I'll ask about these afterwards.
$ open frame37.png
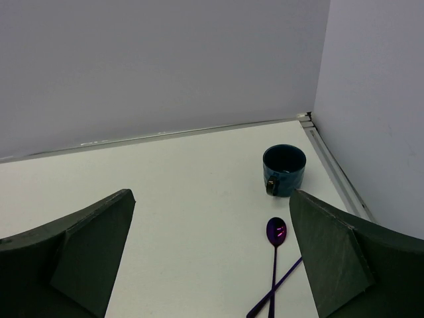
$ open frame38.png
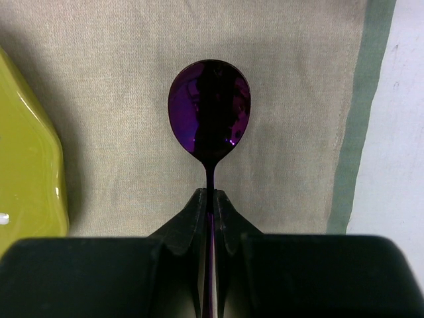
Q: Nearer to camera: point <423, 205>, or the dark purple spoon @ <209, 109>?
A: the dark purple spoon @ <209, 109>
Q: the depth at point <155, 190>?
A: approximately 15.6 cm
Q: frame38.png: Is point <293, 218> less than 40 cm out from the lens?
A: yep
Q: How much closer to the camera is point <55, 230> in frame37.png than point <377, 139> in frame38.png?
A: 7.8 cm
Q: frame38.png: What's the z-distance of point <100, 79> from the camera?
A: approximately 13.5 cm
